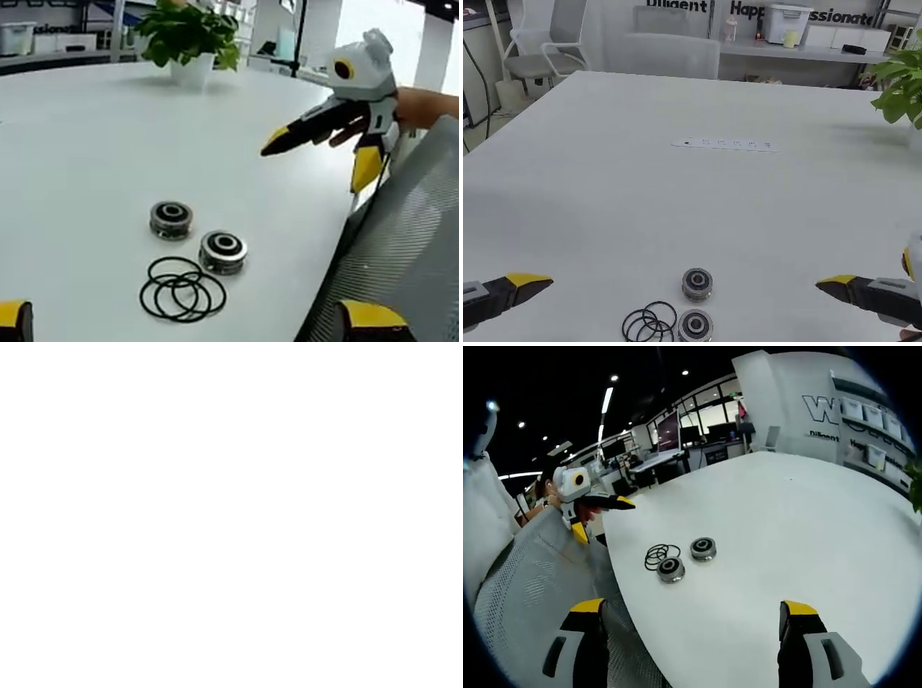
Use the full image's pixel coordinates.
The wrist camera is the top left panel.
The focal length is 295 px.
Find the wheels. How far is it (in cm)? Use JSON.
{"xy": [170, 220], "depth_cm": 27.4}
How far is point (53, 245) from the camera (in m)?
0.241
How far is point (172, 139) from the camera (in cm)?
50.9
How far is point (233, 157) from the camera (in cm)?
47.6
